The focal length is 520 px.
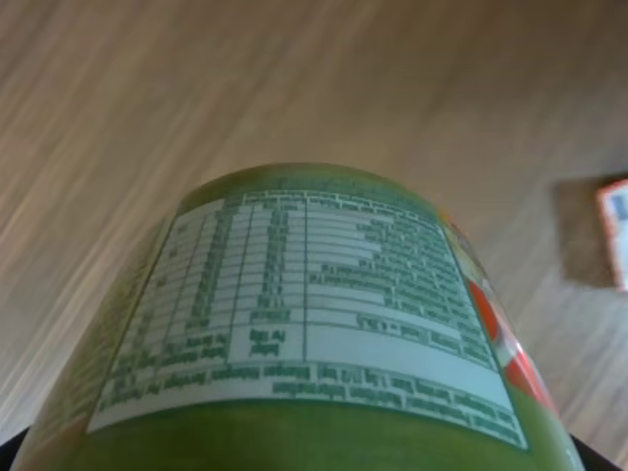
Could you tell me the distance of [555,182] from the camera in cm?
26.6

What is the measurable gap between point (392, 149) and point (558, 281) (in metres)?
0.107

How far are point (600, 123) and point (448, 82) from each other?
0.263ft

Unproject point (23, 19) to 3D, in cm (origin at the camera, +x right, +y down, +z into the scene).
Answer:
(-15.5, -11.5, 26.7)

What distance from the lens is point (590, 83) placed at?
0.267 metres

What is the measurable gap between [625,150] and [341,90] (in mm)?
148

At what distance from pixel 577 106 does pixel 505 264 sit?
90mm

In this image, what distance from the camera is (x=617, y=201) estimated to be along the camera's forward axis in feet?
0.809

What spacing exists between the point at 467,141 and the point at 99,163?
7.48 inches

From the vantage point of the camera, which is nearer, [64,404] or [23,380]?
[64,404]

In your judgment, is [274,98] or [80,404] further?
[274,98]

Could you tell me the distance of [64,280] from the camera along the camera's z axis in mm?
263

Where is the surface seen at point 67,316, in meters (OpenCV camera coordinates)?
(-0.126, 0.042, 0.262)

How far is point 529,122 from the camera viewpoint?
266 mm

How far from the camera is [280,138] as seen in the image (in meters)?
0.266

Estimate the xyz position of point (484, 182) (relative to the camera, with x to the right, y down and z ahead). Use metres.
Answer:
(0.087, -0.027, 0.266)

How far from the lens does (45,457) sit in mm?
59

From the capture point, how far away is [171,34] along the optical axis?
0.267 m

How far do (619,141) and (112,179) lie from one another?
261 millimetres

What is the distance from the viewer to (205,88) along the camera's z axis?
0.266 meters
